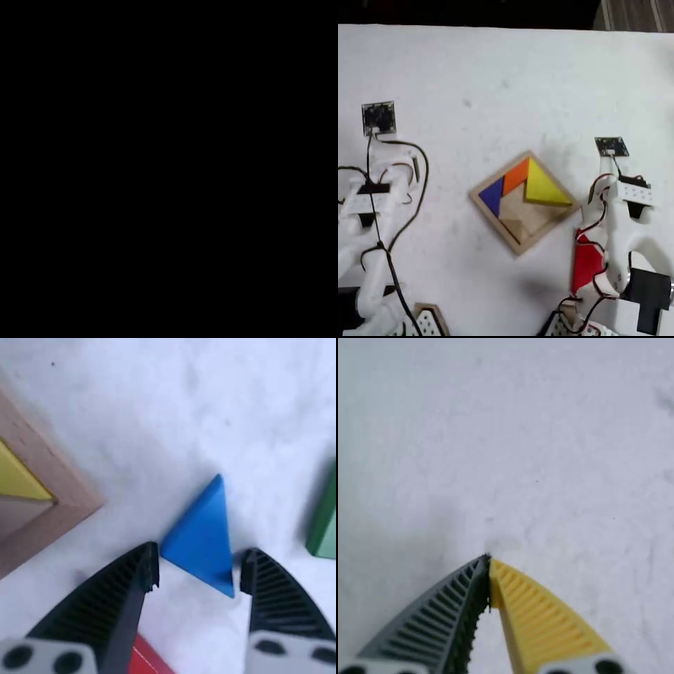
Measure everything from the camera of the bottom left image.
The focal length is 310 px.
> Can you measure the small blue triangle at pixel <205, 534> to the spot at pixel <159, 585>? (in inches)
Around 1.1 in
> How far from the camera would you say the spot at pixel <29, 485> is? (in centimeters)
Around 10.4 cm
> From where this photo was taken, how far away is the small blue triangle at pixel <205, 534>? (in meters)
Around 0.112 m
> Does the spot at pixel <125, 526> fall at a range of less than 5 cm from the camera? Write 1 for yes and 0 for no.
0
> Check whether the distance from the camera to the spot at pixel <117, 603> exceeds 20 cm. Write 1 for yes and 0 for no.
0
